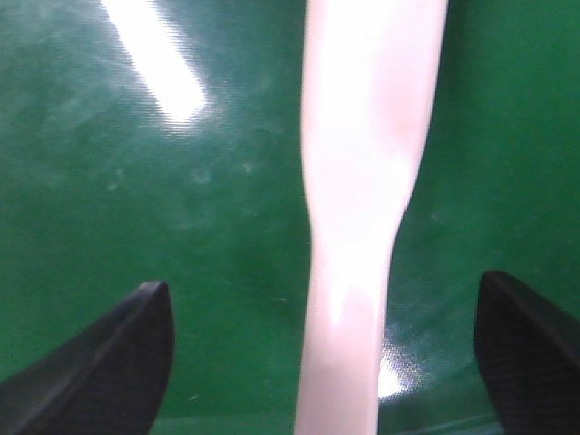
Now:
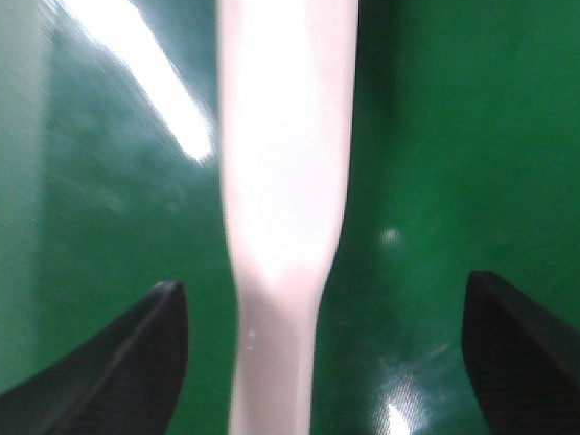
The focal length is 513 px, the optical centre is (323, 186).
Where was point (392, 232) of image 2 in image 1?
hidden
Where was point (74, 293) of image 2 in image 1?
[14, 267]
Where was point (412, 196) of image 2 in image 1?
hidden
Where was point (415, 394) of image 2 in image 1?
hidden
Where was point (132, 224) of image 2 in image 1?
[69, 199]
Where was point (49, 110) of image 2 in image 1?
out of view
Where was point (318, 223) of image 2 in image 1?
moved
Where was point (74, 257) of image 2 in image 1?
[12, 231]
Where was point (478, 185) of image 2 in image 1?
hidden
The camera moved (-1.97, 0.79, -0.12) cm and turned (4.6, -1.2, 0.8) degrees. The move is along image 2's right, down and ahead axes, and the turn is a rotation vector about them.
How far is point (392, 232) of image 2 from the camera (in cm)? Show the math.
Match in image 1: hidden, so can't triangulate
Depth by eye ~ 21.1 cm
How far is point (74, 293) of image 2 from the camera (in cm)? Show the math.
Match in image 1: (14, 267)
Lens distortion: small
Without the rotation = (14, 267) rotated by (-4.6, 1.2, -0.8) degrees = (25, 313)
Disparity in x = 25 - 74 = -49 px
Pixels from centre = 25 - 323 = -298 px
Depth = (focal length * move right - pixels from centre * move ahead) / disparity = (513 * (-1.97) - (-298) * (-0.12)) / (-49) = (-1010.61 - 35.76) / (-49) = -1046.37 / (-49) = 21.4 cm
